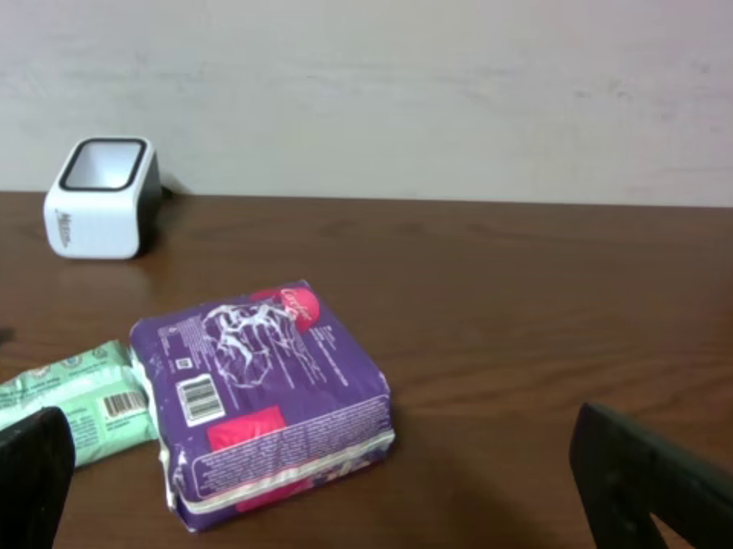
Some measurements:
Which has fewer pixel columns between it and the image's left edge: the purple pack or the green packet at (x=90, y=383)?
the green packet

If a sideways scanning beam hits the green packet at (x=90, y=383) after the purple pack, is it travelling toward the right or left?
left

